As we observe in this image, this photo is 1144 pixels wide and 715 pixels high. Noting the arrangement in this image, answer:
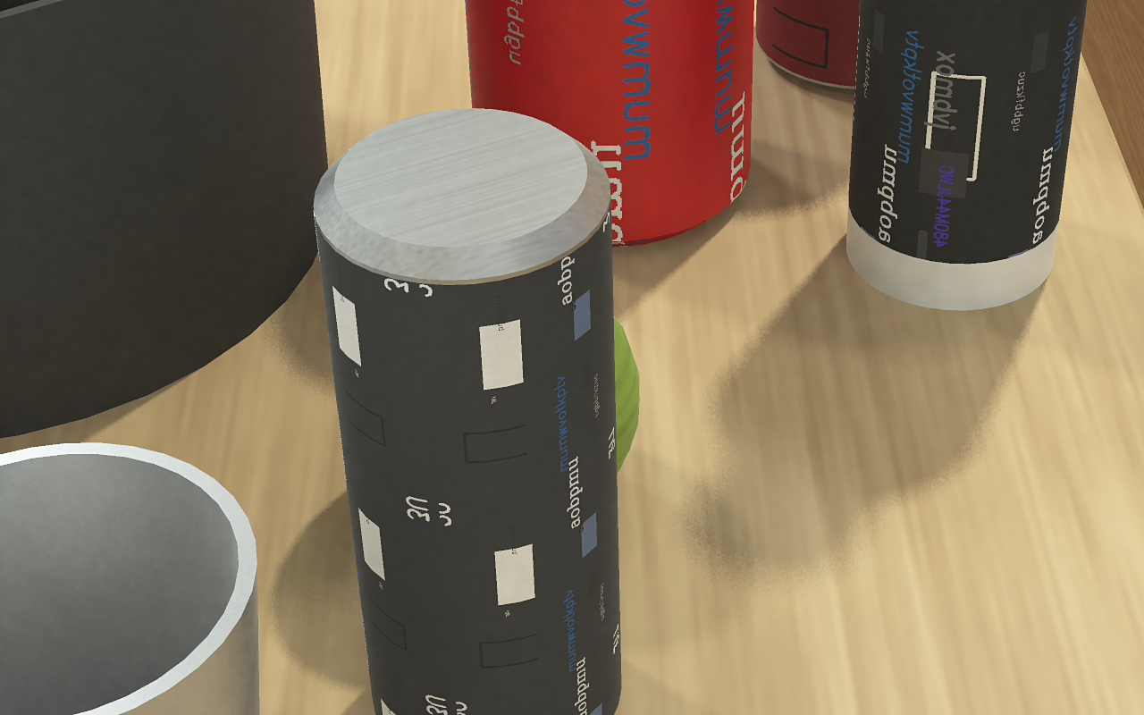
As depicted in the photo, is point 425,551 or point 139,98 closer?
point 425,551

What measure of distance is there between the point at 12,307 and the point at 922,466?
0.221m

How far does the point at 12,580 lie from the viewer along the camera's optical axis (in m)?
0.395

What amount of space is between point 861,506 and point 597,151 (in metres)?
0.124

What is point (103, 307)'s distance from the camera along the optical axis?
53.9cm

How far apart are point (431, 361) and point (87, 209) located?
0.166 metres

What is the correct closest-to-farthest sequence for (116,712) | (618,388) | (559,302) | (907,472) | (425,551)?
(116,712) → (559,302) → (425,551) → (618,388) → (907,472)

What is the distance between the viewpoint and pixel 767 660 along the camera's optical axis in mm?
481

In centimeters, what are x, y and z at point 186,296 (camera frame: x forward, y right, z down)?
(55.4, -9.7, -1.5)

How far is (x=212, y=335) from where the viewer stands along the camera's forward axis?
567mm

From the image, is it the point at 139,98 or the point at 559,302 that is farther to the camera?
the point at 139,98

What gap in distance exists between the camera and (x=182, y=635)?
1.316ft

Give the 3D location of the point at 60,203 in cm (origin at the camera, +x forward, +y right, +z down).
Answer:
(51.6, -11.9, -3.6)

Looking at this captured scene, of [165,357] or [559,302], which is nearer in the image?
[559,302]

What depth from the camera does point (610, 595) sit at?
1.450ft

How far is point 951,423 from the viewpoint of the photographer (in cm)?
54.3

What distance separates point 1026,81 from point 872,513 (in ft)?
0.372

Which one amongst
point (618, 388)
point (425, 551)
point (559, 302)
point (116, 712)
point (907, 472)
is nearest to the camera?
point (116, 712)

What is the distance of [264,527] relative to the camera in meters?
0.520

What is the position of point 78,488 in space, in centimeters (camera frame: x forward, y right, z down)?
(38.9, -8.7, 2.3)

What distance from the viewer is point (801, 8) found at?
653mm

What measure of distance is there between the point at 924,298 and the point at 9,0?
0.992 ft

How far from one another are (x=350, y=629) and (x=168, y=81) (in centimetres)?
13.5
